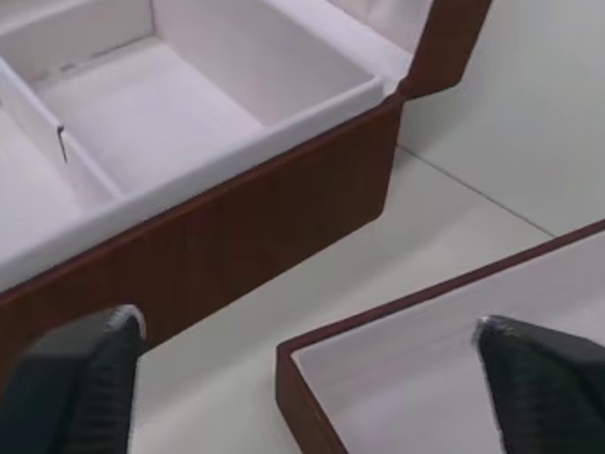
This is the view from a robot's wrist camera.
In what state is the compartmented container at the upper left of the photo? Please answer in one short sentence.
The container is open, and its visible compartments appear empty.
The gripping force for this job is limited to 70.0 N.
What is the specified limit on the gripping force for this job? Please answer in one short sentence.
The gripping force is limited to 70.0 N.
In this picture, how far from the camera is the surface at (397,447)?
approx. 188 mm
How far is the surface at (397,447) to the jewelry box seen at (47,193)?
approx. 153 mm
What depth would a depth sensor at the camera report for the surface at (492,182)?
approx. 281 mm
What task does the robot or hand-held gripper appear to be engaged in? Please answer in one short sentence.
The gripper appears to be positioned for handling a box or its contents, although the exact task is not clear.
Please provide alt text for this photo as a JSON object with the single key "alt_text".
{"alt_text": "Close view of brown containers with pale interiors on a white surface, with dark gripper fingers at the lower edges."}
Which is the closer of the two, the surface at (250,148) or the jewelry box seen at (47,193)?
the surface at (250,148)
